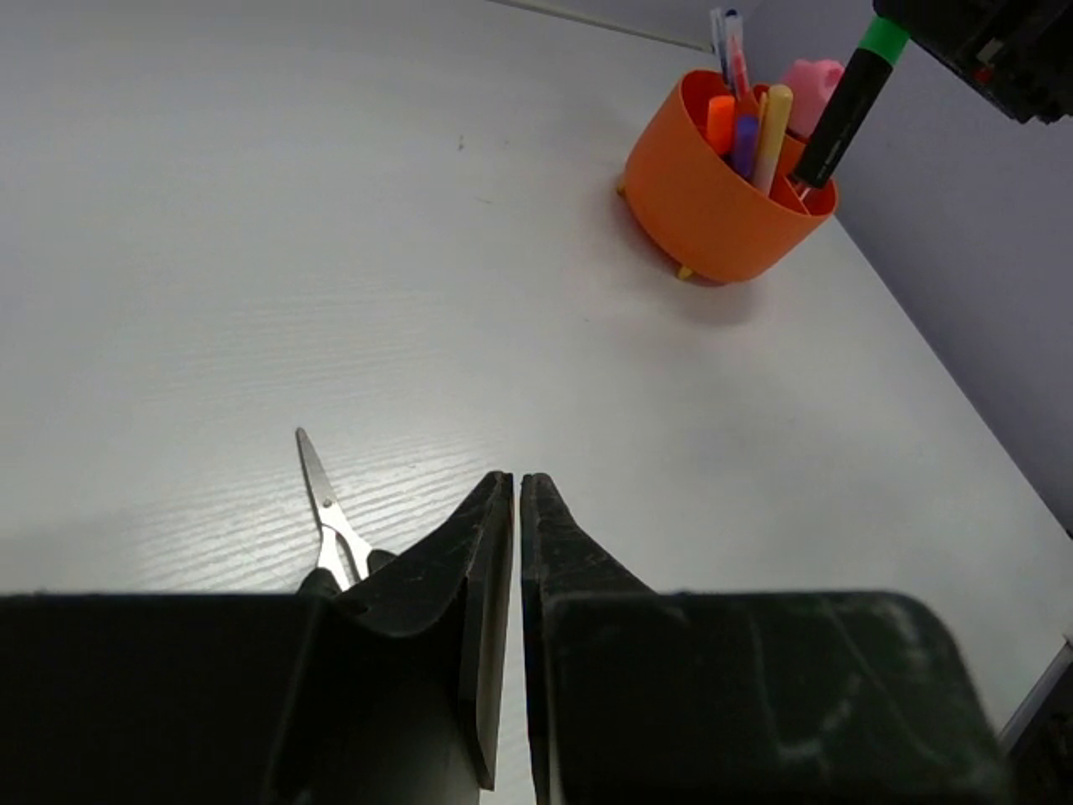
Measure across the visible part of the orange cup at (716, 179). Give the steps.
Physical span ≈ 13.5 cm
Endpoints: (659, 113), (782, 255)
Span in pixels = √((782 − 659)² + (255 − 113)²) = 188 px
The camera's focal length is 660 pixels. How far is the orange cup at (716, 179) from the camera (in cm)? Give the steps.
Distance from the camera = focal length × physical span / span in pixels = 660 × 13.5 / 188 = 47.4 cm
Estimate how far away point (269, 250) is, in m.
0.339
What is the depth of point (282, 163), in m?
0.375
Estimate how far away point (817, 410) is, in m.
0.508
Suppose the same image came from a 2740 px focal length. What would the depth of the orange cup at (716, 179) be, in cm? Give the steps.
Distance from the camera = focal length × physical span / span in pixels = 2740 × 13.5 / 188 = 196.8 cm
